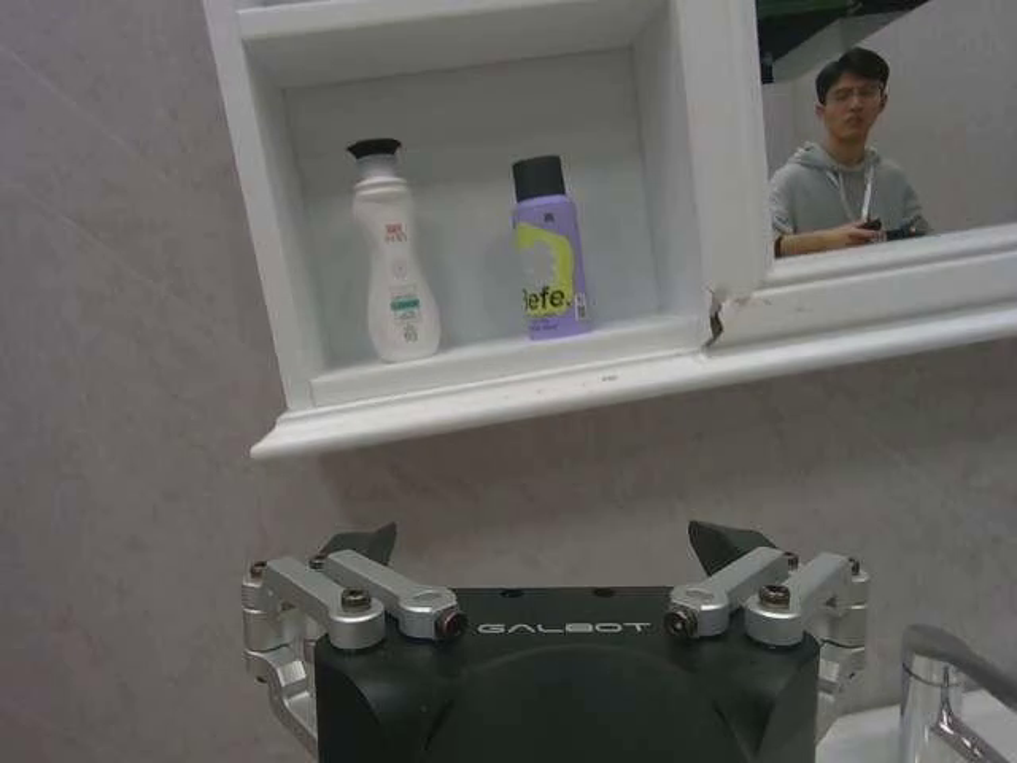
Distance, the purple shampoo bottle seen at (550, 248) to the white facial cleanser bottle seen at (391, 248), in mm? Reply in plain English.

Straight-line distance, the purple shampoo bottle seen at (550, 248) to the white facial cleanser bottle seen at (391, 248): 106 mm.

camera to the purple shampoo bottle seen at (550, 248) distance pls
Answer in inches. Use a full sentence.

The depth of the purple shampoo bottle seen at (550, 248) is 16.5 in.

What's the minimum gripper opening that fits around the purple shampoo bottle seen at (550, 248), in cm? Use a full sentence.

The purple shampoo bottle seen at (550, 248) has a width of 4.2 cm.

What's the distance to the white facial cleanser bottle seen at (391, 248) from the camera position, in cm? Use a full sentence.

The range from the camera to the white facial cleanser bottle seen at (391, 248) is 41.5 cm.

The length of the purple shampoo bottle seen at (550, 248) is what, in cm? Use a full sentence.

End to end, the purple shampoo bottle seen at (550, 248) spans about 12.1 cm.

